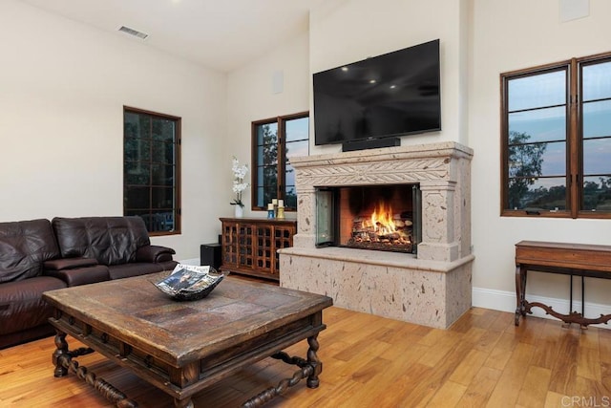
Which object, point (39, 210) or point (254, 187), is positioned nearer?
point (39, 210)

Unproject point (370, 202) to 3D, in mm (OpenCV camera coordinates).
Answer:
(813, -24, 4531)

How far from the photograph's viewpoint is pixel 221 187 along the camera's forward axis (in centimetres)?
638

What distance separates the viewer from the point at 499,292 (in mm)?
3832

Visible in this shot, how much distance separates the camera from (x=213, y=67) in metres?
6.16

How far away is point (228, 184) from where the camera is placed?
647 centimetres

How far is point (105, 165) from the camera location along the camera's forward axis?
483 centimetres

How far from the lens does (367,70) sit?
420cm

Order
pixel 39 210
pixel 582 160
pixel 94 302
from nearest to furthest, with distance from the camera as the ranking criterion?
pixel 94 302 → pixel 582 160 → pixel 39 210

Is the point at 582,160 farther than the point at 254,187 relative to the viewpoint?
No

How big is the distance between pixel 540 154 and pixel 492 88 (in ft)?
2.77

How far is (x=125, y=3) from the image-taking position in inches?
172

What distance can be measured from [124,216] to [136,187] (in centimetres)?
53

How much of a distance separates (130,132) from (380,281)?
157 inches

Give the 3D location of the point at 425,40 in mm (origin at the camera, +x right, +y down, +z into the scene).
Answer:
(1274, -1735, 3875)

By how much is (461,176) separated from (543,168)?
79 cm

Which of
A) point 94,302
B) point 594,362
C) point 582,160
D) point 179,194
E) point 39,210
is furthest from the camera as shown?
point 179,194

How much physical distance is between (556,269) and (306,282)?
8.13ft

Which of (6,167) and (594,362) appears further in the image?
(6,167)

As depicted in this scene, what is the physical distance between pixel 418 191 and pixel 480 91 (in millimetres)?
1313

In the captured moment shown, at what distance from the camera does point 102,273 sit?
3.45 meters

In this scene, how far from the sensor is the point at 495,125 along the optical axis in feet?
12.6

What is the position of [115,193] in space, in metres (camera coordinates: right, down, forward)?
(-2.58, -0.14, 4.93)
